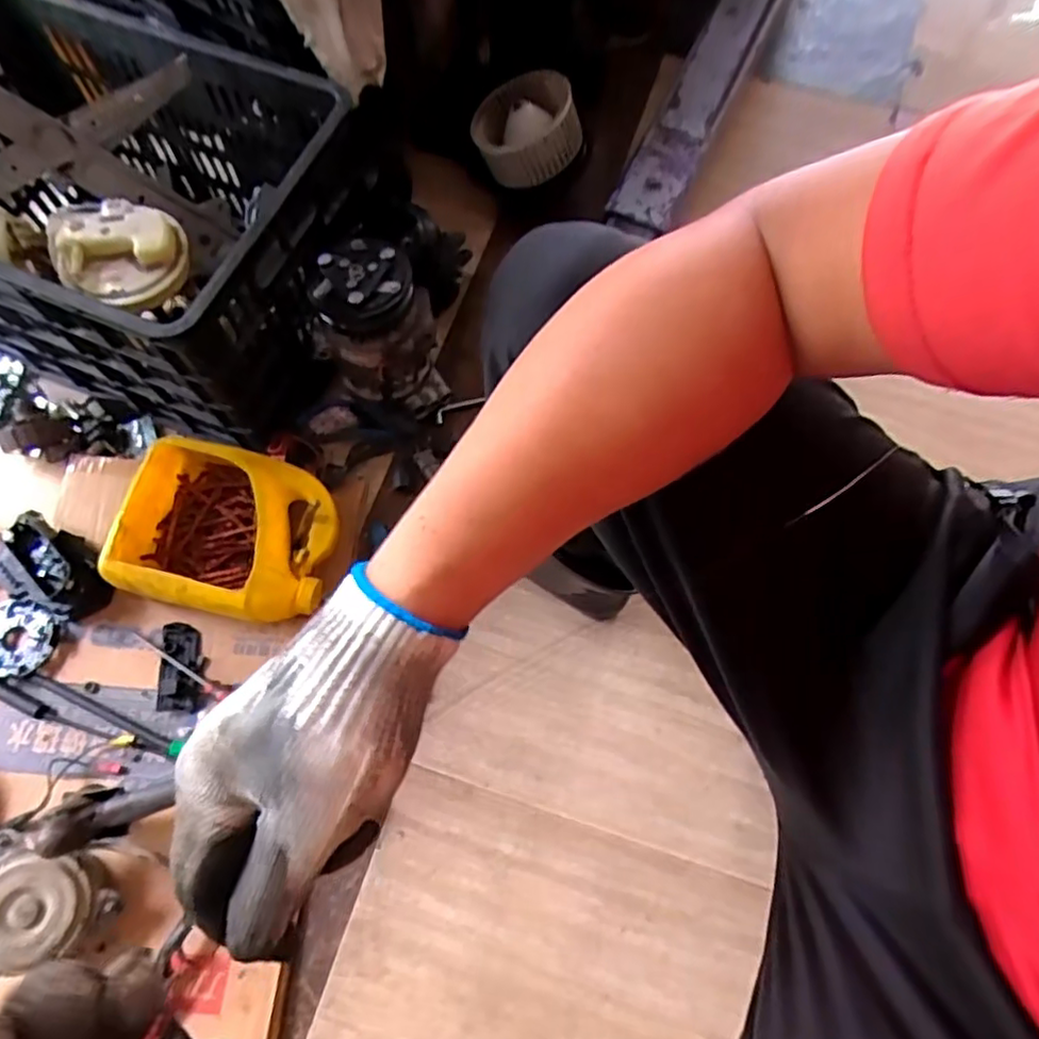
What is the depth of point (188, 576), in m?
0.69
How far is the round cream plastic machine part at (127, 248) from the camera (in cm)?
63.1
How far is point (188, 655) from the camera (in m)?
0.72
